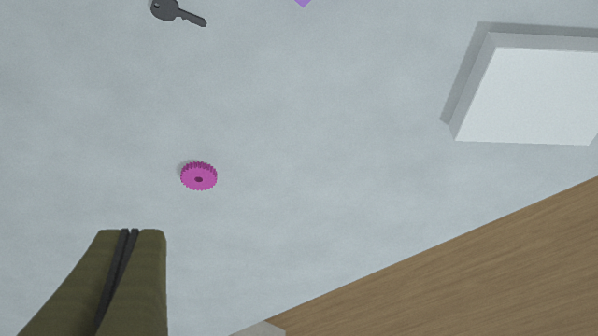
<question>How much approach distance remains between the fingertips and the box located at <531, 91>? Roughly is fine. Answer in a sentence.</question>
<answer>Moving straight along its axis, the tool tip reaches the level of the box located at <531, 91> after 0.24 meters.</answer>
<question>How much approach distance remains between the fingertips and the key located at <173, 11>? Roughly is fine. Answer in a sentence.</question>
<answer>Moving straight along its axis, the tool tip reaches the level of the key located at <173, 11> after 0.25 meters.</answer>
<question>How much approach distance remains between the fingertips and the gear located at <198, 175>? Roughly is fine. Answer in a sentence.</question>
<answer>Moving straight along its axis, the tool tip reaches the level of the gear located at <198, 175> after 0.25 meters.</answer>
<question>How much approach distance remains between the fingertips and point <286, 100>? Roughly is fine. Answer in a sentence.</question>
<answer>Moving straight along its axis, the tool tip reaches the level of point <286, 100> after 0.26 meters.</answer>
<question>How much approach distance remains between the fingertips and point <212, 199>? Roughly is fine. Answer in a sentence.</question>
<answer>Moving straight along its axis, the tool tip reaches the level of point <212, 199> after 0.26 meters.</answer>
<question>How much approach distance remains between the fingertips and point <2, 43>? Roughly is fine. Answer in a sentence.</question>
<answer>Moving straight along its axis, the tool tip reaches the level of point <2, 43> after 0.25 meters.</answer>
